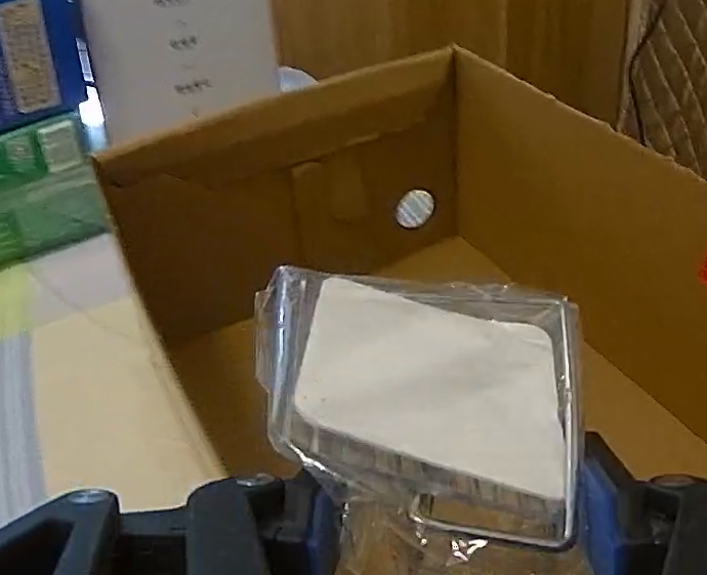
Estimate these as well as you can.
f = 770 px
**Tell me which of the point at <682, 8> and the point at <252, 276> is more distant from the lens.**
the point at <682, 8>

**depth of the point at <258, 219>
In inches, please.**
approx. 16 inches

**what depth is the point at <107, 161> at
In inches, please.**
approx. 14 inches

